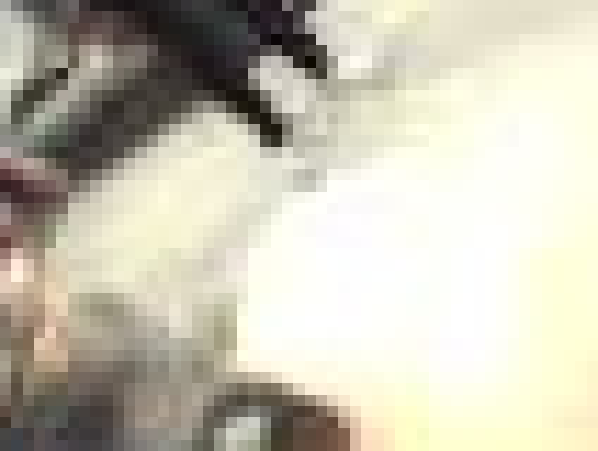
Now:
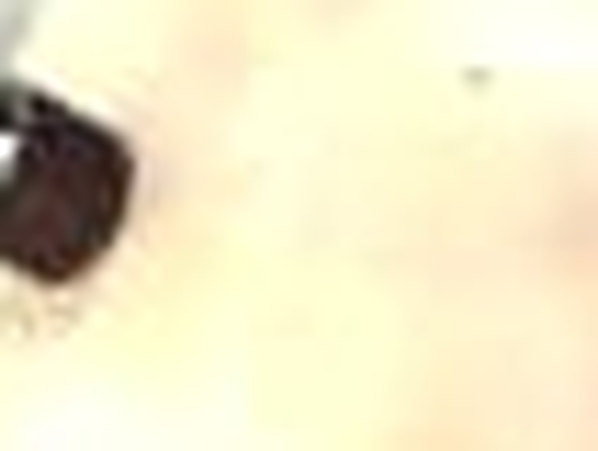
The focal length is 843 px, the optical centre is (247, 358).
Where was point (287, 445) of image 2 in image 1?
out of view
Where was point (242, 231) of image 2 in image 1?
out of view
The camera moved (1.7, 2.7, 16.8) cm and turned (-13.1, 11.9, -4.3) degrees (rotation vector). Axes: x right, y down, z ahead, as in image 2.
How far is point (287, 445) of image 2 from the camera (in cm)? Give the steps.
Match in image 1: out of view, so can't triangulate
Estimated depth ≈ 40.1 cm
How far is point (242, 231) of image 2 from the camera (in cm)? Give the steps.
Match in image 1: out of view, so can't triangulate
Estimated depth ≈ 46.8 cm
